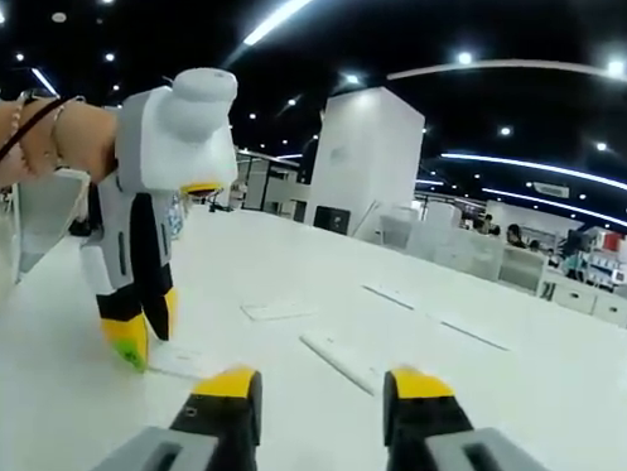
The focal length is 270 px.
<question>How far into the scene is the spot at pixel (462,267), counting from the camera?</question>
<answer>About 1.0 meters.</answer>
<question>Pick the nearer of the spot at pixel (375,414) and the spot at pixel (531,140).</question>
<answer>Should be the spot at pixel (375,414).</answer>
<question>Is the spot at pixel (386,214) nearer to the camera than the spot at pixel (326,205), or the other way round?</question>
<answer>That's the spot at pixel (386,214).</answer>
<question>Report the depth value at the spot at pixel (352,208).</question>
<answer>Close to 3.0 meters.</answer>
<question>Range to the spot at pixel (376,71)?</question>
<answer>The depth is 2.8 meters.</answer>
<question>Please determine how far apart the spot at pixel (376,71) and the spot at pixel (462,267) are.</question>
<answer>approx 2.8 meters</answer>
